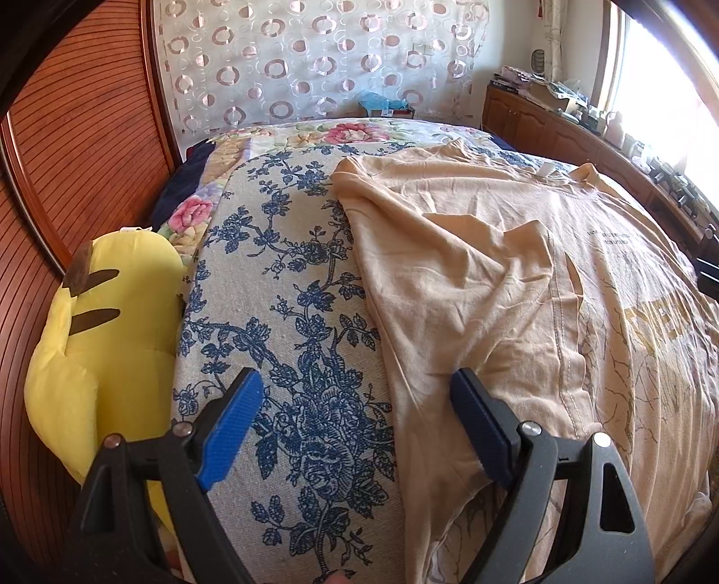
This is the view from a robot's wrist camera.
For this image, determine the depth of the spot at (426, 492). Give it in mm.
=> 80 mm
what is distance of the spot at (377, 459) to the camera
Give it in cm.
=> 9.8 cm
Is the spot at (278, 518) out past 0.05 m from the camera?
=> yes
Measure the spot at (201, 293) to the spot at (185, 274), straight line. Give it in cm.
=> 23.8 cm
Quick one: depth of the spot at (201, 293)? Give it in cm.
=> 14.8 cm
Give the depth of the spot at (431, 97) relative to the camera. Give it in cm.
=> 157.0 cm
